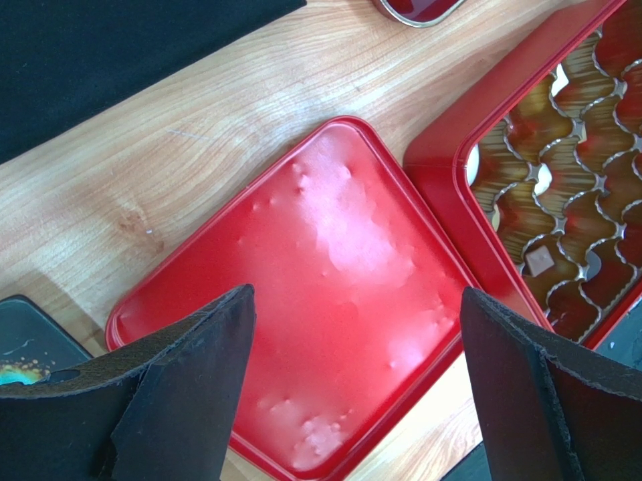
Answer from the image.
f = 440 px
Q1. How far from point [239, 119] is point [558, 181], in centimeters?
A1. 20.8 cm

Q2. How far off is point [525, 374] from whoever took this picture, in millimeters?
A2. 87 mm

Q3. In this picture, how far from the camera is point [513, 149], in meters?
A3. 0.276 m

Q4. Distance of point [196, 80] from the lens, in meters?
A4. 0.227 m

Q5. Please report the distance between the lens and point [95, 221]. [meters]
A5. 0.223 m

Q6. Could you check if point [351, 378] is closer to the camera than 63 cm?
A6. yes

